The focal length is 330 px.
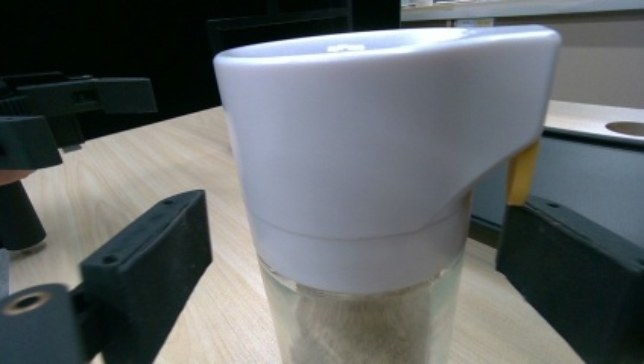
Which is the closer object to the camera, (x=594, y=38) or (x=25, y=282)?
(x=25, y=282)

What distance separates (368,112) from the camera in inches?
2.00

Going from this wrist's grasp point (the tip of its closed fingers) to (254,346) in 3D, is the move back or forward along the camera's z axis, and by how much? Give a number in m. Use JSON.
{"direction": "forward", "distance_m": 0.043}

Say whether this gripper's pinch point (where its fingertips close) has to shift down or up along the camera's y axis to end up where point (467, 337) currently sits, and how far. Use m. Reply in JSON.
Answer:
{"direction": "down", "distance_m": 0.062}

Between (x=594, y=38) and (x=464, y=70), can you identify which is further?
(x=594, y=38)

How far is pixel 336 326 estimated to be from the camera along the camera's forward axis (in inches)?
3.11

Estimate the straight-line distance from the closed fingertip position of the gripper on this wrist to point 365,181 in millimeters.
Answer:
55

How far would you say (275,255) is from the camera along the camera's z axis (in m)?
0.076

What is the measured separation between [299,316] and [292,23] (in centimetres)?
38.5

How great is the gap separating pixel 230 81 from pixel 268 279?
2.09 inches

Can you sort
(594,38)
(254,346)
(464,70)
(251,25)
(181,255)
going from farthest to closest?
(594,38), (251,25), (254,346), (181,255), (464,70)

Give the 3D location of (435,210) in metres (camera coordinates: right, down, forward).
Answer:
(0.022, 0.005, 0.063)

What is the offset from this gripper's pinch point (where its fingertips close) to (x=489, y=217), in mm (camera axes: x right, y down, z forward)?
(99, 16, 98)

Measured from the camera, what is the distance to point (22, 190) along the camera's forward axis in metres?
0.238

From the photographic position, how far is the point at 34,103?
0.219 m

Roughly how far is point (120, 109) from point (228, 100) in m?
0.228

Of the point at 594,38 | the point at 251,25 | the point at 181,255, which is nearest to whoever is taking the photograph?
the point at 181,255

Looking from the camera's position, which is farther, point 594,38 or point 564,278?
point 594,38

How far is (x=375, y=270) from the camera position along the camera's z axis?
6.9cm

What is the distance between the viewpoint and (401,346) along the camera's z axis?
0.271 ft

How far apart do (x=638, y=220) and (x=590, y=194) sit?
0.031 meters

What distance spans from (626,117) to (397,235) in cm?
46.9

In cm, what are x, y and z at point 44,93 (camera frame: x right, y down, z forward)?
(-18.5, -5.9, 22.0)

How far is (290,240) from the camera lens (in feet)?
0.228

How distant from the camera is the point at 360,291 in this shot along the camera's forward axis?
0.072 metres

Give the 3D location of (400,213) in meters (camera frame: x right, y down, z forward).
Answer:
(0.015, 0.006, 0.061)

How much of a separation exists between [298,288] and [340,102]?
47mm
